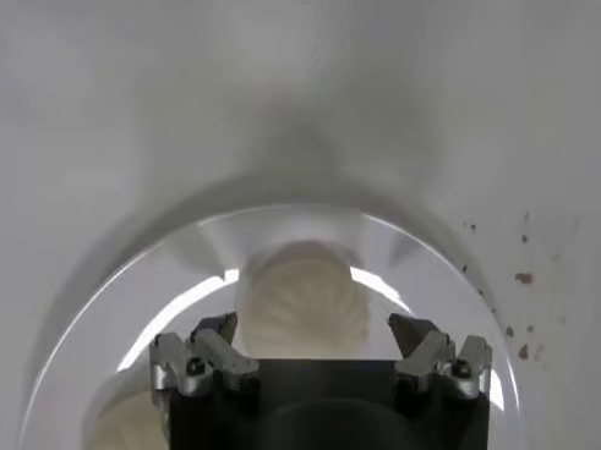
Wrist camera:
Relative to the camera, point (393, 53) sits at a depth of 0.29m.
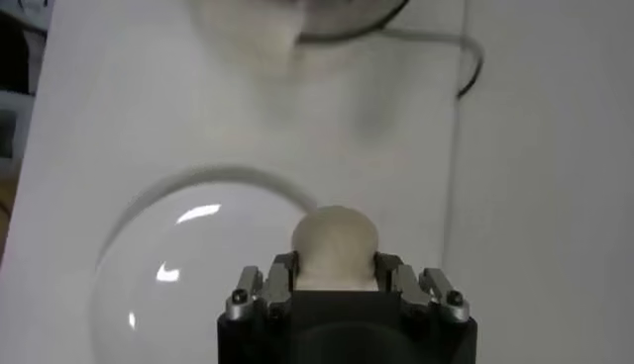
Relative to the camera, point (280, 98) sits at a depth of 0.40m.
